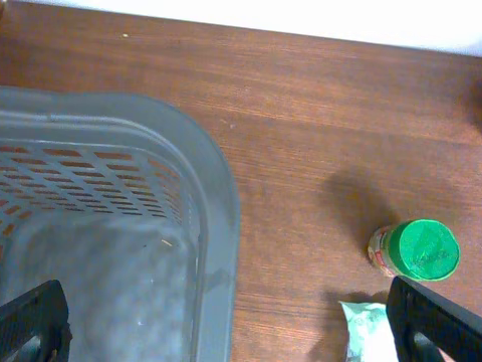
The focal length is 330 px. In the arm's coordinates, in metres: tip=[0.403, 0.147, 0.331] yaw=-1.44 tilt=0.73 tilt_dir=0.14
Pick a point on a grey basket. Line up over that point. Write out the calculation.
Grey basket: at (72, 190)
Going straight down, the gripper lands at: (227, 287)
Error right in the picture ~ -0.154 m
Error up in the picture ~ 0.082 m
Picture right, in the arm's axes = (cos(yaw), sin(yaw)) = (cos(-1.44), sin(-1.44)) = (0.130, -0.991)
Picture up, in the arm's axes = (-sin(yaw), cos(yaw)) = (0.991, 0.130)
Move = error right * picture right + error up * picture up = -0.154 * (0.130, -0.991) + 0.082 * (0.991, 0.130) = (0.061, 0.163) m
Goal = tip + move = (0.403, 0.147) + (0.061, 0.163) = (0.464, 0.310) m
Distance to move = sqrt(0.061**2 + 0.163**2) = 0.174 m
Lined up to begin with (within 0.02 m)? 0.174 >= 0.02, so no
